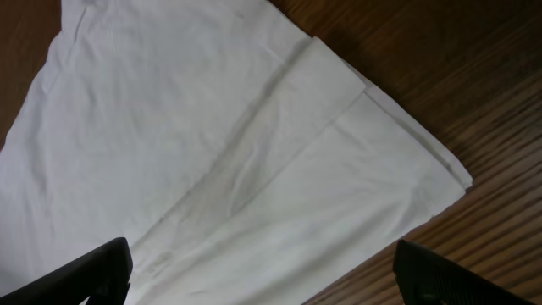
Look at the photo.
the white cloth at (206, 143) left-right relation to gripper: left
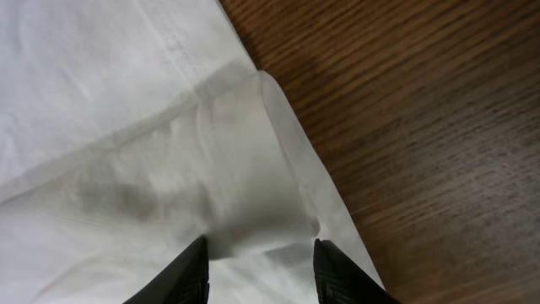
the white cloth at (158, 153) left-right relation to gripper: left
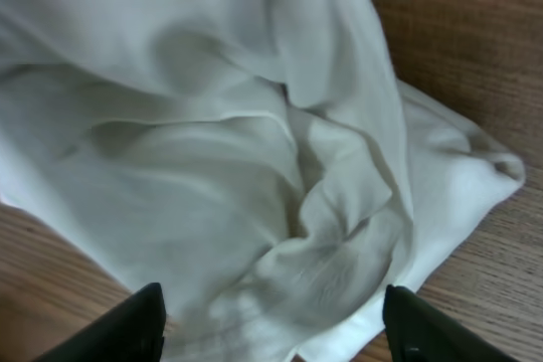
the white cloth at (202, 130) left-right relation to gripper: left
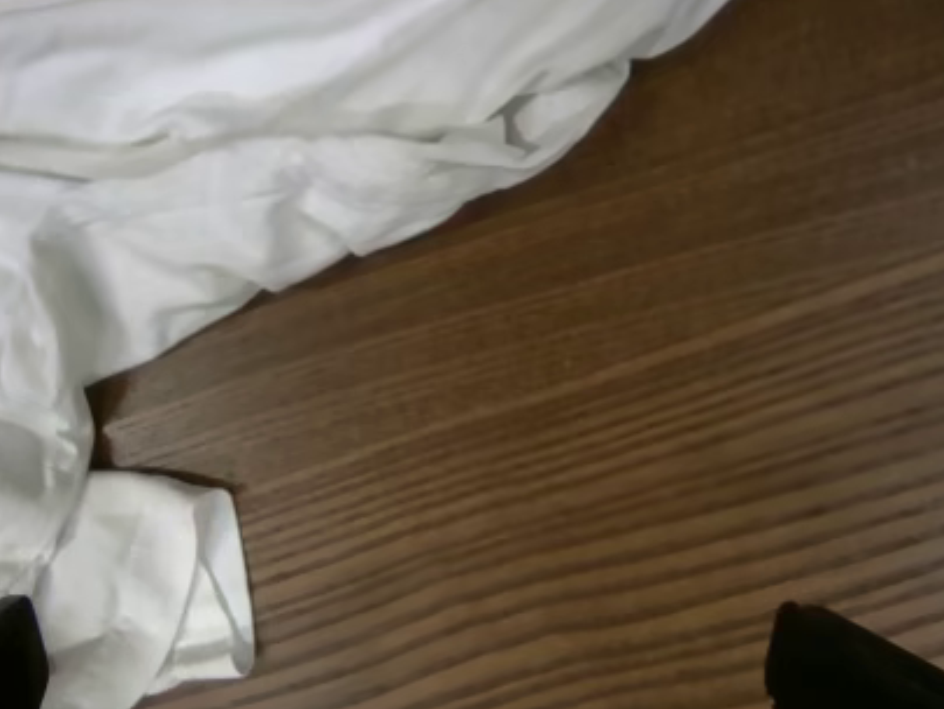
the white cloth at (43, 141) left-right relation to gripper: left
